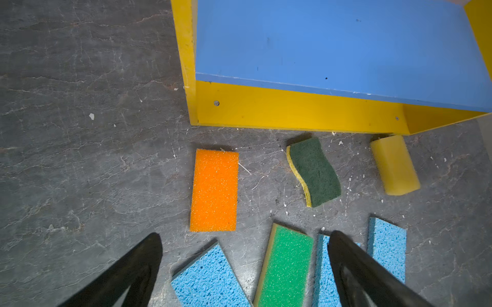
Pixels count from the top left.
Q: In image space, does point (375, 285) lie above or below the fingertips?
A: below
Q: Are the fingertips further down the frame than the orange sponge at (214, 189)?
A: yes
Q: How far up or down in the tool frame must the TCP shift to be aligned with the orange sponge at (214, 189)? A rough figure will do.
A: 0.09 metres down
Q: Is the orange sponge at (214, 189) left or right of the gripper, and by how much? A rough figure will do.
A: 0.05 metres left
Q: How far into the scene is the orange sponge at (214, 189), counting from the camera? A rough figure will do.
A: approx. 0.27 metres
